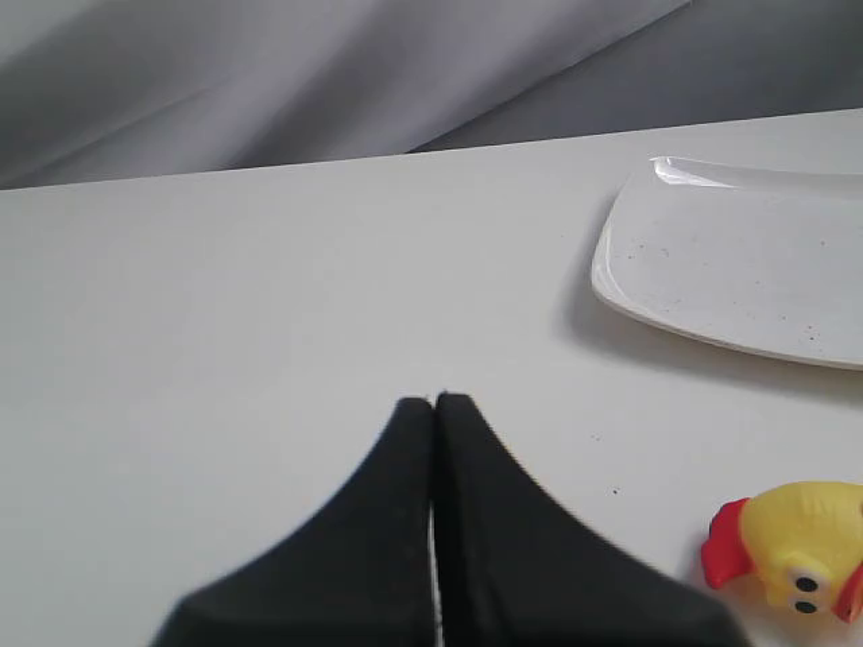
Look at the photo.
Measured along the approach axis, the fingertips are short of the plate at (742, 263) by 321 mm.
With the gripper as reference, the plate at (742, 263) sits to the right.
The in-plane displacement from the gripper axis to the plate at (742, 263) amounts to 205 mm right and 65 mm down.
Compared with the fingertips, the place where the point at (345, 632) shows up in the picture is lower.
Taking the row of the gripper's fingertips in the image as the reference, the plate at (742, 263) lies above it.
